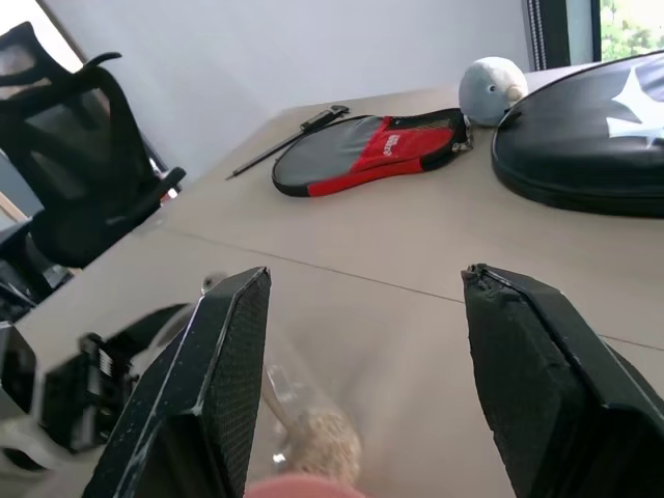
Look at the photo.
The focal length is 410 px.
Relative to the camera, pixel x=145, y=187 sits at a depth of 40.4 in.
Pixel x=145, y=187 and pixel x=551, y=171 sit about 37.3 in from each other.
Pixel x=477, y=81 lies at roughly 17.3 in from the camera.
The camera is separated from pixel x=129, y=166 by 41.4 in.
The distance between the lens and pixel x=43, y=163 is 44.2 in.
